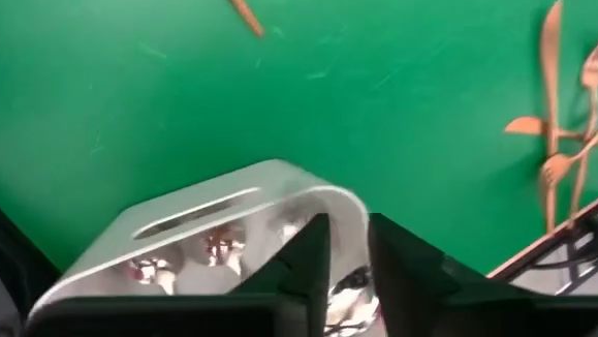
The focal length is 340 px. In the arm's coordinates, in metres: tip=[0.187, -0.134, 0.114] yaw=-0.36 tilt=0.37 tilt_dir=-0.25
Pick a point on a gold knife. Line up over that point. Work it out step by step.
Gold knife: at (549, 36)
Where the gripper would land: (267, 147)
Error right in the image ~ 0.237 m
Error up in the image ~ 0.071 m
Image right, in the arm's axes = (cos(yaw), sin(yaw)) = (cos(-0.36), sin(-0.36)) = (0.936, -0.352)
Image up, in the arm's axes = (-sin(yaw), cos(yaw)) = (0.352, 0.936)
Move = error right * image right + error up * image up = 0.237 * (0.936, -0.352) + 0.071 * (0.352, 0.936) = (0.247, -0.017) m
Target = tip + move = (0.187, -0.134) + (0.247, -0.017) = (0.434, -0.151) m
Length of the move = sqrt(0.247**2 + (-0.017)**2) = 0.248 m
Lined up already (within 0.02 m)? 0.248 >= 0.02, so no
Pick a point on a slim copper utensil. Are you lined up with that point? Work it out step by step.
Slim copper utensil: at (594, 65)
Where the gripper would land: (267, 147)
Error right in the image ~ 0.297 m
Error up in the image ~ 0.048 m
Image right, in the arm's axes = (cos(yaw), sin(yaw)) = (cos(-0.36), sin(-0.36)) = (0.936, -0.352)
Image up, in the arm's axes = (-sin(yaw), cos(yaw)) = (0.352, 0.936)
Move = error right * image right + error up * image up = 0.297 * (0.936, -0.352) + 0.048 * (0.352, 0.936) = (0.295, -0.060) m
Target = tip + move = (0.187, -0.134) + (0.295, -0.060) = (0.482, -0.194) m
Length of the move = sqrt(0.295**2 + (-0.060)**2) = 0.301 m
Lined up (within 0.02 m)? 0.301 >= 0.02, so no
